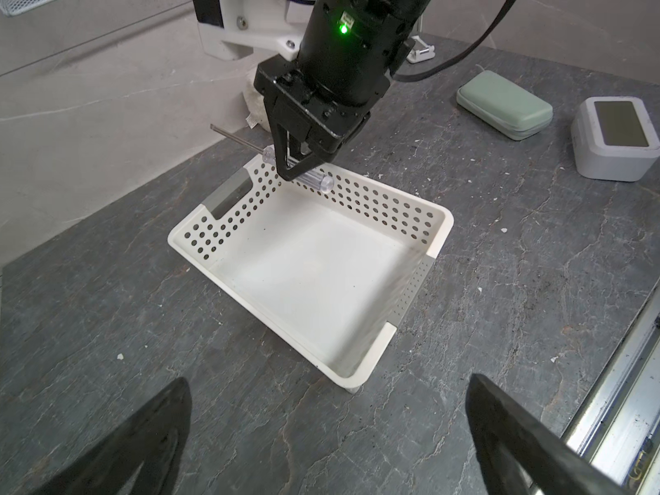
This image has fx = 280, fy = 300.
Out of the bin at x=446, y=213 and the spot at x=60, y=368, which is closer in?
The nearer one is the bin at x=446, y=213.
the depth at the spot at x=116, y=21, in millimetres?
450 mm, roughly.
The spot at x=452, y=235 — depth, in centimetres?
Close to 39.3 cm.
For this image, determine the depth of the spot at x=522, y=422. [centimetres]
About 7.1 cm from the camera.
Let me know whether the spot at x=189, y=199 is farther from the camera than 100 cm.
No
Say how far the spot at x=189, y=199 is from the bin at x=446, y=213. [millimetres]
Close to 448 mm.
